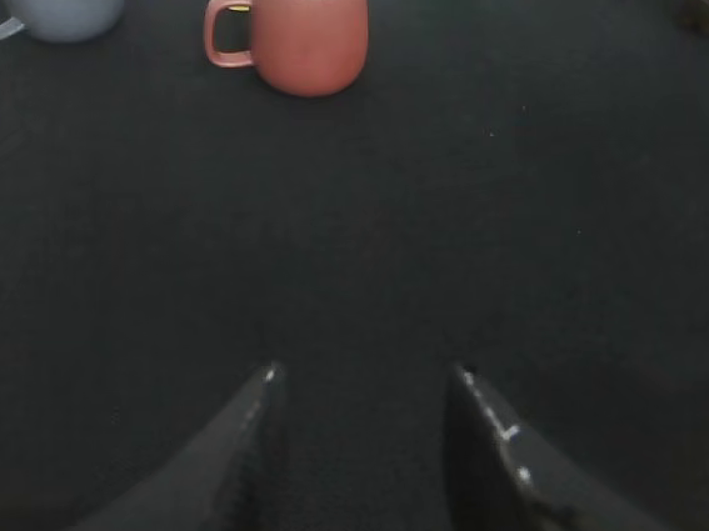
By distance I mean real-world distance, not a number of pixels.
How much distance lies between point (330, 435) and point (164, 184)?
19.2 cm

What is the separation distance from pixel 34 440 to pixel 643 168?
1.248 ft

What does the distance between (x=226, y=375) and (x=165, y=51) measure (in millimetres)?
297

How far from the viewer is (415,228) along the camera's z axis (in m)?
0.361

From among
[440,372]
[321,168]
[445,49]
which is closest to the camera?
[440,372]

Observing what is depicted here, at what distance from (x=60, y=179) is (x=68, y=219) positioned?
0.120 feet

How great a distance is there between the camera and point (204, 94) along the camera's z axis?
17.28 inches

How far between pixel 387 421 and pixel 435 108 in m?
0.246

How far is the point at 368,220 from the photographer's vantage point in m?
0.363

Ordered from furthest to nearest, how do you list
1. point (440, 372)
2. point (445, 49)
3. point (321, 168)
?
point (445, 49), point (321, 168), point (440, 372)

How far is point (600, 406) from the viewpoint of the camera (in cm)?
29.3

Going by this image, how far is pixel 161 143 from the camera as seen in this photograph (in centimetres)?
40.3

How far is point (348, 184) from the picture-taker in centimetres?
38.3

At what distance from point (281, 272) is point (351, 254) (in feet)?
0.134

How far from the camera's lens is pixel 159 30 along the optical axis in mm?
498

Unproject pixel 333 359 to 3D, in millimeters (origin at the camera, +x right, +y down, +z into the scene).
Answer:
(-10, 46, 303)

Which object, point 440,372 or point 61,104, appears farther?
point 61,104

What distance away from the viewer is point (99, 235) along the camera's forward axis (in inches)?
13.71

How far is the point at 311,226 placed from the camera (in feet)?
1.176

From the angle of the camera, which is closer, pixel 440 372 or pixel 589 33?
pixel 440 372

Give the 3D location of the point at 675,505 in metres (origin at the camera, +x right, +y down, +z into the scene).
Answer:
(0.136, 0.101, 0.266)

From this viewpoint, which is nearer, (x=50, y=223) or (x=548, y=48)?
(x=50, y=223)

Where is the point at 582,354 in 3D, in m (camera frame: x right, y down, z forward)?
(0.114, 0.044, 0.311)
